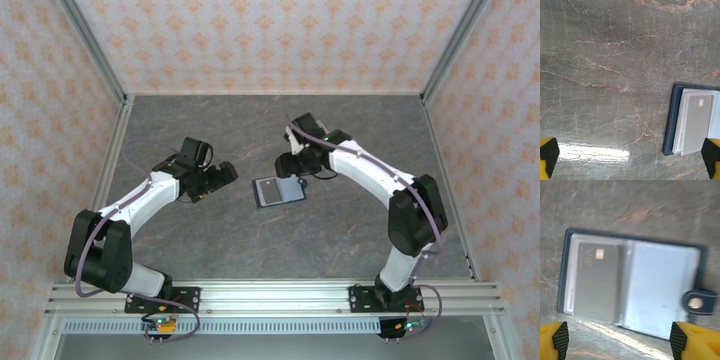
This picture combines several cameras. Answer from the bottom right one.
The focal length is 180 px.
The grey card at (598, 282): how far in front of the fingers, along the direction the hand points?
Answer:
10.5 cm
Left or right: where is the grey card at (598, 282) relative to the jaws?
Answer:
Left
